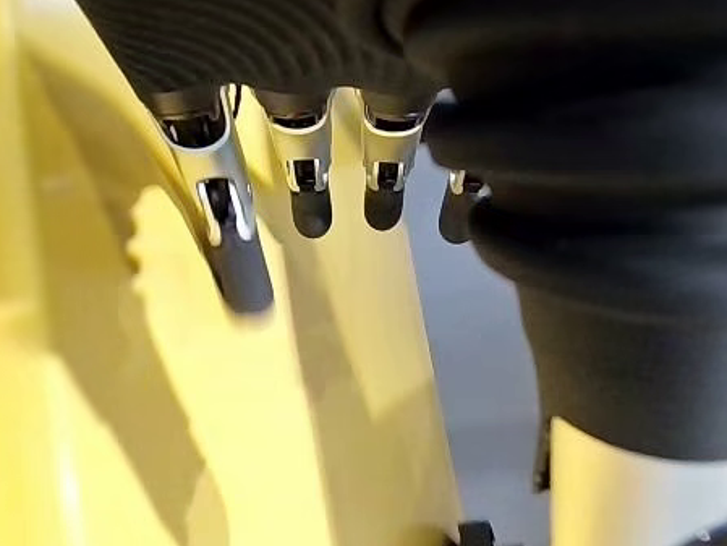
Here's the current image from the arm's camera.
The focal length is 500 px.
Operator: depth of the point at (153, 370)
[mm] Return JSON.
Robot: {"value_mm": 120}
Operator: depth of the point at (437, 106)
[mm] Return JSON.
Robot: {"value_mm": 68}
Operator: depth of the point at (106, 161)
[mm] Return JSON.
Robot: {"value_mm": 117}
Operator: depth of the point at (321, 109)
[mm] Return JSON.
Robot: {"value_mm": 146}
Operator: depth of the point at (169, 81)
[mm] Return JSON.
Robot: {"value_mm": 97}
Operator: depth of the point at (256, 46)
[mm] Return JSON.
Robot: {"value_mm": 82}
